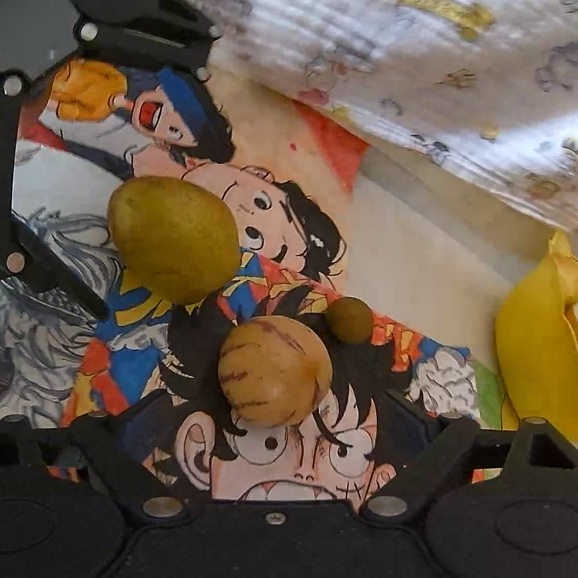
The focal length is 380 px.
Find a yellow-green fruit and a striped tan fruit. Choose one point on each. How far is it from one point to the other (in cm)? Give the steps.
Yellow-green fruit: at (173, 232), depth ≈ 15.1 cm
Striped tan fruit: at (275, 370), depth ≈ 15.2 cm
Difference across the image ≈ 7.0 cm
Depth difference = 15.2 - 15.1 = 0.1 cm
Total distance = sqrt(difference across the image^2 + depth difference^2) = sqrt(7.0^2 + 0.1^2) = 7.0 cm
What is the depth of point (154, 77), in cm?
25.2
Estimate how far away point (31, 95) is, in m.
0.10
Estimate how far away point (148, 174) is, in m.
0.22
